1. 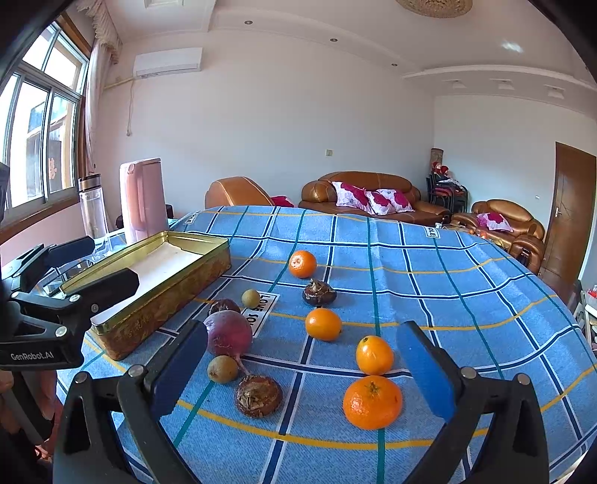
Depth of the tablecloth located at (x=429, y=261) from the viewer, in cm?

40.8 centimetres

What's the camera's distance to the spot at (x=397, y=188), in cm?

312.7 centimetres

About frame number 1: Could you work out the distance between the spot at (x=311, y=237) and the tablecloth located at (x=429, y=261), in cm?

25.7 centimetres

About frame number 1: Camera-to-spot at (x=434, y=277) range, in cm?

36.7 centimetres

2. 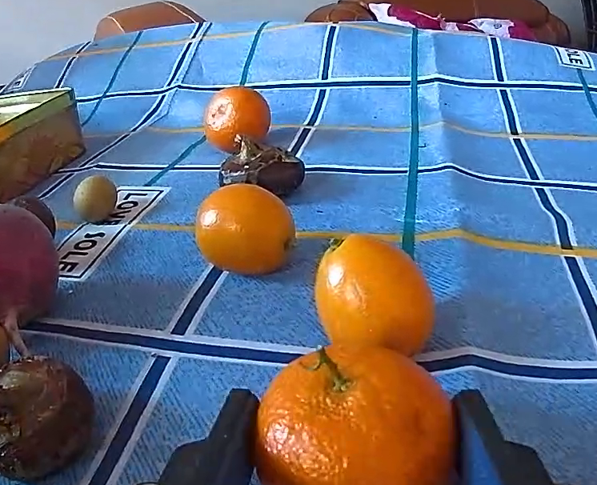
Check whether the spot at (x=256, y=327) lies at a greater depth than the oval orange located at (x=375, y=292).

yes

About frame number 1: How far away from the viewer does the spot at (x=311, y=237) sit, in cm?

49.7 centimetres

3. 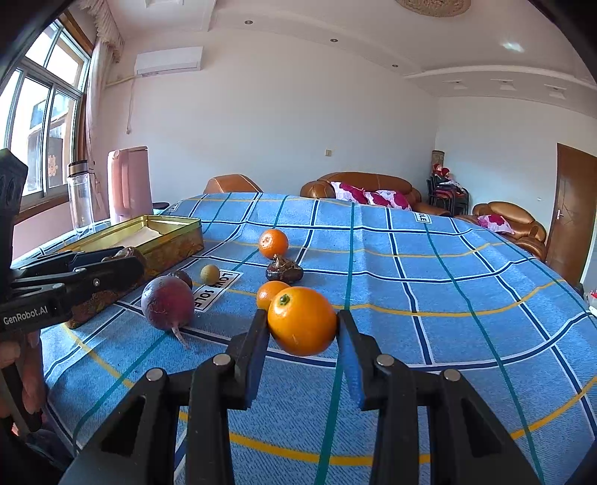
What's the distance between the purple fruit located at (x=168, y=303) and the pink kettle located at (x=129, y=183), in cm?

47.2 centimetres

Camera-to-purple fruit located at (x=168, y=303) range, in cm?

16.5 centimetres

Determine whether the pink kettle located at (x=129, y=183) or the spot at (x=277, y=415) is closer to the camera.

the spot at (x=277, y=415)

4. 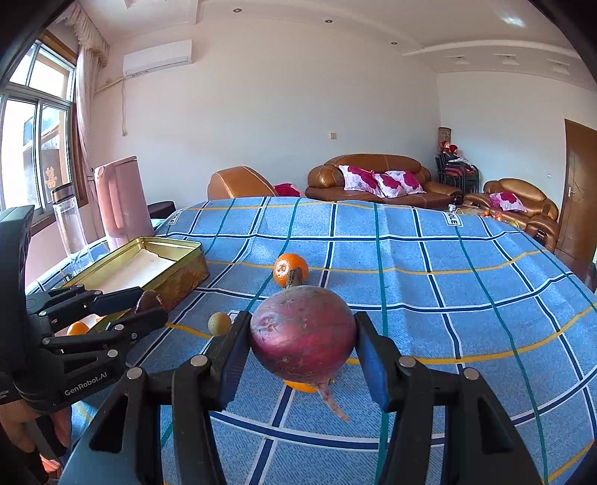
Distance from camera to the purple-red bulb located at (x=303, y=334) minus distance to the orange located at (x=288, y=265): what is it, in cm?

-19.2 centimetres

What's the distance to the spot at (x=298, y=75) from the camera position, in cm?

214.9 centimetres

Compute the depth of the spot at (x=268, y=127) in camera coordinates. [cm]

232.2 centimetres

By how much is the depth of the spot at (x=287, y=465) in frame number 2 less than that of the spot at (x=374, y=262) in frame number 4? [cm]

24.0 centimetres

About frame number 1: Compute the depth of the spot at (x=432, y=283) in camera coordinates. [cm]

35.4 centimetres

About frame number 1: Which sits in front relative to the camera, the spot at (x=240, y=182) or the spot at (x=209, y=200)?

the spot at (x=240, y=182)

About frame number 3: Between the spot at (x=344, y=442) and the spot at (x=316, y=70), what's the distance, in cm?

342.4 centimetres

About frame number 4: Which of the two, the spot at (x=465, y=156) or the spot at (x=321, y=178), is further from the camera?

the spot at (x=465, y=156)

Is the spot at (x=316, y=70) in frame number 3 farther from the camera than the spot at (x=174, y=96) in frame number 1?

yes

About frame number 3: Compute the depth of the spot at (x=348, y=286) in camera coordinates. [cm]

27.0 centimetres

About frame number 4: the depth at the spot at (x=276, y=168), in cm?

256.6 centimetres

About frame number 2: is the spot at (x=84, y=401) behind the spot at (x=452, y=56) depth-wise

no

